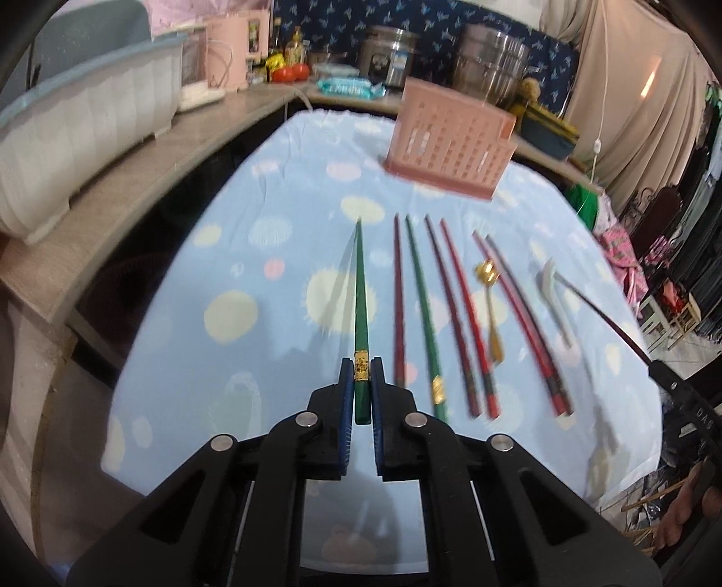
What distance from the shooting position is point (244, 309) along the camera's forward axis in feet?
0.683

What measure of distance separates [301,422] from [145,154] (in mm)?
438

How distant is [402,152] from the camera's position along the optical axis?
0.351m

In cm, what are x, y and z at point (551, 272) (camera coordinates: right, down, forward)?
(23.4, -2.5, 28.5)

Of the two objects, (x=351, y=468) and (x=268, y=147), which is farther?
(x=268, y=147)

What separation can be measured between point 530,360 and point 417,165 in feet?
0.967

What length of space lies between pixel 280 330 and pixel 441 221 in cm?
23.6

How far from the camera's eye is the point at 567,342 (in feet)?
0.811

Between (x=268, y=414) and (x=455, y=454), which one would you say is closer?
(x=455, y=454)

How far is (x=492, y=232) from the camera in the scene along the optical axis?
13.36 inches

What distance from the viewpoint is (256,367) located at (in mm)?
182

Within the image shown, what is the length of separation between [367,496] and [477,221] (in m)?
0.342

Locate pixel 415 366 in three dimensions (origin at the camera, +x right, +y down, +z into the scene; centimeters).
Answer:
(4.2, 5.6, 20.5)

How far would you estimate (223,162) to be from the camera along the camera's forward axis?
51.0 cm

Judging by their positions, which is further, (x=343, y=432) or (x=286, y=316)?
(x=286, y=316)

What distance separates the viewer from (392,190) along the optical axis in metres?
0.352

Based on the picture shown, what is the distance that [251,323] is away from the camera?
20.2cm

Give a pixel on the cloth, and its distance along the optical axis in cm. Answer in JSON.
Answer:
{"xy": [456, 312], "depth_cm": 24.3}
